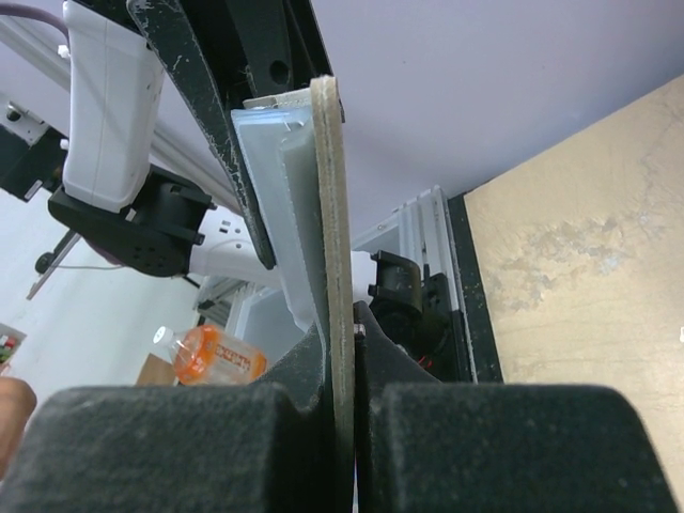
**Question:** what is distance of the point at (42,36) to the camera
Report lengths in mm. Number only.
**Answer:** 574

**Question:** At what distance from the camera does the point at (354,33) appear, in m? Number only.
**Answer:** 0.560

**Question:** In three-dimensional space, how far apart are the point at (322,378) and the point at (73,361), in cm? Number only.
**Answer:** 285.7

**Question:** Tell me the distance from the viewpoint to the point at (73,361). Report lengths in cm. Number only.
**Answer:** 239.2

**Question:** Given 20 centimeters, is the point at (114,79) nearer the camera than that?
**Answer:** nope

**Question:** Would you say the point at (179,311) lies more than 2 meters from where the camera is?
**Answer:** yep

